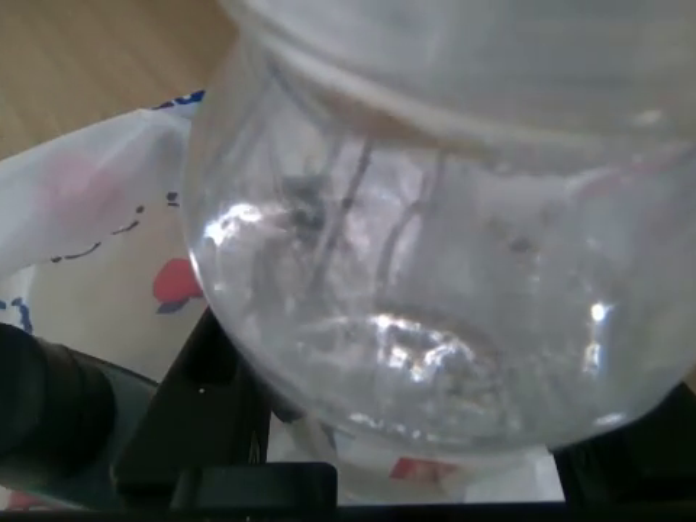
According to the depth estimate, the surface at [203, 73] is 272 mm from the camera.
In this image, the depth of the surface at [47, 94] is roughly 254 mm.
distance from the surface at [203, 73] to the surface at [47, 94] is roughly 84 mm
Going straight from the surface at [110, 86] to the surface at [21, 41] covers 67 mm.
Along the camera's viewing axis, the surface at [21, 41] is 271 mm out.
